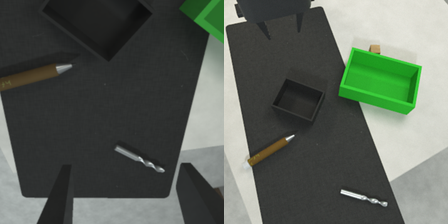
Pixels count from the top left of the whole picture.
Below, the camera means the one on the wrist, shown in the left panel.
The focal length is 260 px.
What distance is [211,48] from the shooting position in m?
0.360

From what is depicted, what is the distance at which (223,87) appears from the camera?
397 mm

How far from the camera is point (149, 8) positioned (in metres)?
0.284

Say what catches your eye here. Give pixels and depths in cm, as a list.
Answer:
- marker (26,77): 34.3 cm

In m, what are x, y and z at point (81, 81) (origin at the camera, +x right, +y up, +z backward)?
(-0.044, 0.044, -0.372)

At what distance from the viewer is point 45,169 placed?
47.0 centimetres

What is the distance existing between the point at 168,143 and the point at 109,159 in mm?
104

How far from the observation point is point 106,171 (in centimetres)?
48.1

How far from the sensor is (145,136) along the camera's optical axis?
440 mm

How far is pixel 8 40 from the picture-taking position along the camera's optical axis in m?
0.329

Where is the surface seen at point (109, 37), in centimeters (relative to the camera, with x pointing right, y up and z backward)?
(-0.4, 9.7, -33.5)

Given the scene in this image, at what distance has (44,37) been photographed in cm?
33.0

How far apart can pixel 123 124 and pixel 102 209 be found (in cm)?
132.8

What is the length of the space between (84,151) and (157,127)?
0.129 m
